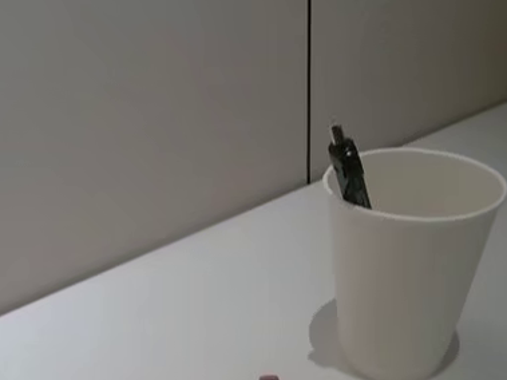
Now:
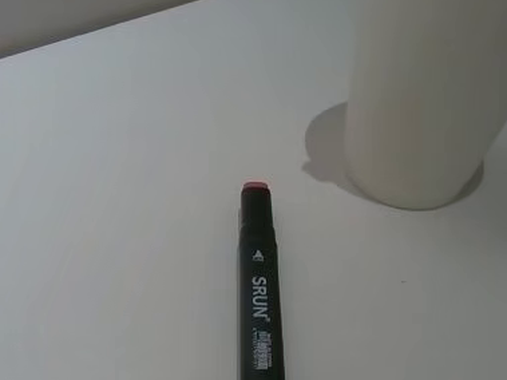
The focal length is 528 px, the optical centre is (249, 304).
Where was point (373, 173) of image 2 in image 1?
[363, 359]
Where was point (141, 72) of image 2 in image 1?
[174, 289]
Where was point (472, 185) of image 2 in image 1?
[450, 358]
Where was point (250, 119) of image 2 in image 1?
[263, 320]
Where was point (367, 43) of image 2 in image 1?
[339, 269]
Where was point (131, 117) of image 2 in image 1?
[168, 327]
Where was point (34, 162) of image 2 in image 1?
[93, 372]
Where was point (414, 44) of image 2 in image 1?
[370, 272]
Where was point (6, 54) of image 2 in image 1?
[69, 283]
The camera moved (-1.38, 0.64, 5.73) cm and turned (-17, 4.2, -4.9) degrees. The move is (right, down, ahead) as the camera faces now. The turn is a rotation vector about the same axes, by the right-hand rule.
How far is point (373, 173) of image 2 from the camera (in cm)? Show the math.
Same point in image 1: (363, 359)
Lens distortion: small
With the camera's turn undone = (363, 359) rotated by (17, -4.2, 4.9) degrees = (325, 209)
Disparity in x = 325 − 373 = -48 px
Pixels from centre = 325 − 249 = 76 px
Depth = (focal length × move right − pixels from centre × move ahead) / disparity = (528 × (-1.38) − 76 × 5.73) / (-48) = (-728.64 − 435.48) / (-48) = -1164.12 / (-48) = 24.3 cm
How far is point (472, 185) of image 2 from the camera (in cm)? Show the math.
Same point in image 1: (450, 358)
Lens distortion: small
With the camera's turn undone = (450, 358) rotated by (17, -4.2, 4.9) degrees = (410, 216)
Disparity in x = 410 − 472 = -62 px
Pixels from centre = 410 − 249 = 161 px
Depth = (focal length × move right − pixels from centre × move ahead) / disparity = (528 × (-1.38) − 161 × 5.73) / (-62) = (-728.64 − 922.53) / (-62) = -1651.17 / (-62) = 26.6 cm
